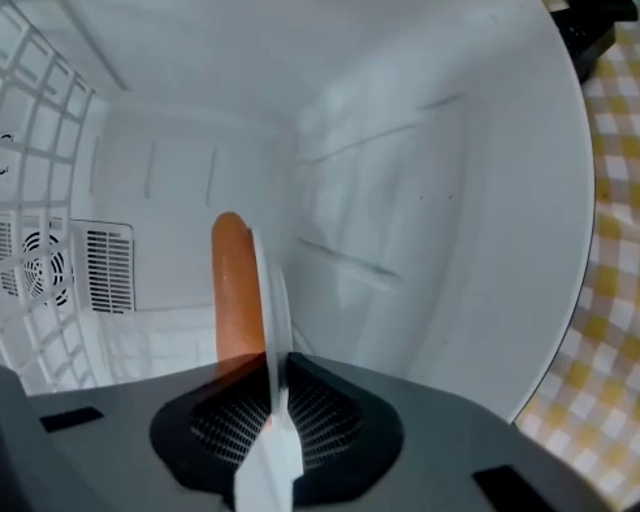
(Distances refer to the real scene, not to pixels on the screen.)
The distance from the spot at (x=362, y=390) to the spot at (x=223, y=202) is 7 inches.
The spot at (x=141, y=216) sits 5 inches from the camera.
Taking depth into account, the spot at (x=107, y=251) and the spot at (x=151, y=169) are 3 inches apart.
